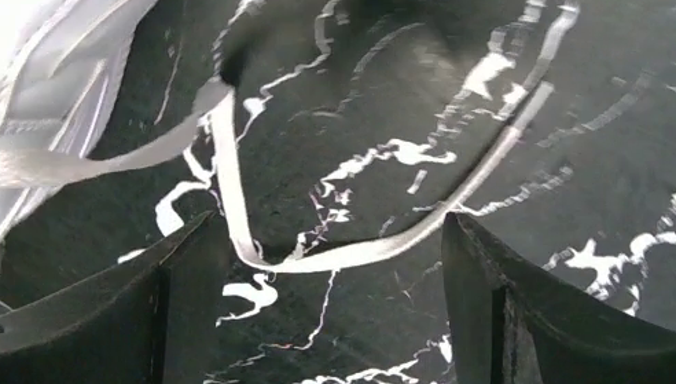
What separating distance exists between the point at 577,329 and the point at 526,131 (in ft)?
0.440

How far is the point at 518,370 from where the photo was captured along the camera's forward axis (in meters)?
0.080

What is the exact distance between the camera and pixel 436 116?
0.199m

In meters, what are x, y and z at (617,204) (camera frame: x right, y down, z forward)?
(0.100, 0.004, 0.208)

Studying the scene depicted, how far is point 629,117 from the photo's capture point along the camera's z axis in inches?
7.40

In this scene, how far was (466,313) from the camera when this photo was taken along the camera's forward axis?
0.377 ft

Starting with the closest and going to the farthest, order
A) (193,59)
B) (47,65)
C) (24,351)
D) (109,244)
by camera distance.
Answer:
(24,351), (47,65), (193,59), (109,244)

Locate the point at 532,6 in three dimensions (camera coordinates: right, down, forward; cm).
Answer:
(5.8, -5.6, 17.3)

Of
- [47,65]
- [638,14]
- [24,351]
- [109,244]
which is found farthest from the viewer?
[109,244]

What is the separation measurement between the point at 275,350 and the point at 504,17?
183 millimetres

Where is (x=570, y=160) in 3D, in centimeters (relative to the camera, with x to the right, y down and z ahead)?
(8.0, -1.1, 20.1)

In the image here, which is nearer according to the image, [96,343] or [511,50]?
[96,343]

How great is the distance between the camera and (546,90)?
0.187m

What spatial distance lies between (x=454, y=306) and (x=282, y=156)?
0.106m

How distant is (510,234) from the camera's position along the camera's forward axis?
223mm

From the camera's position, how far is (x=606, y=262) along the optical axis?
0.223m

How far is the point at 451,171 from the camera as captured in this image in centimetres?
21.1

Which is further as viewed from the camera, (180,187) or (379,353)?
(379,353)

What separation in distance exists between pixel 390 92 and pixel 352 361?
0.138 metres

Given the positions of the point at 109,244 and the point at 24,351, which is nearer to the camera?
the point at 24,351

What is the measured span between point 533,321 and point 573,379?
0.018 m

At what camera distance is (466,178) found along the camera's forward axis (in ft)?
0.694

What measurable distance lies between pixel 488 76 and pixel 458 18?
2.2cm
